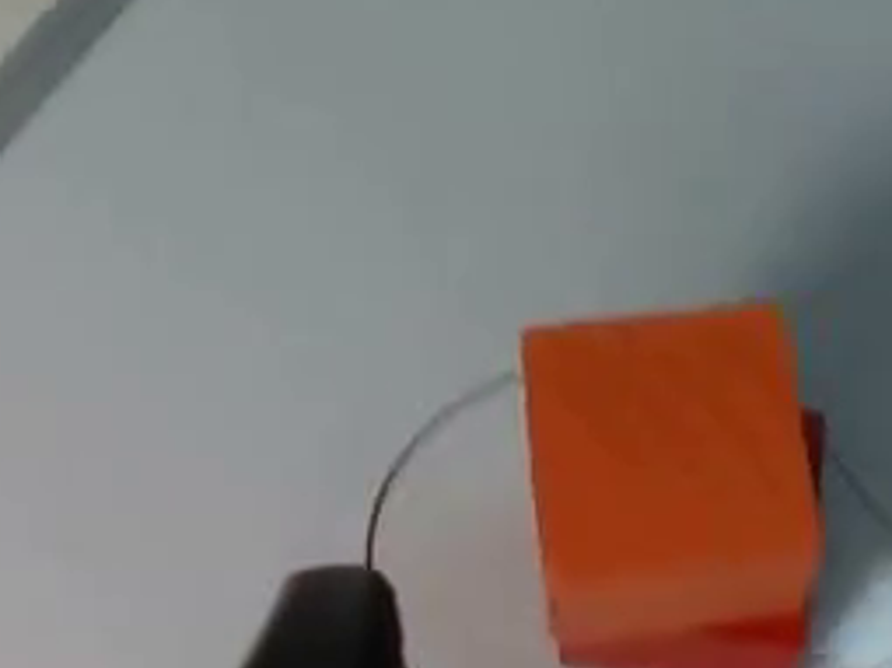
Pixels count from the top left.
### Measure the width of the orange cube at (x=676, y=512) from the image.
4.8 cm

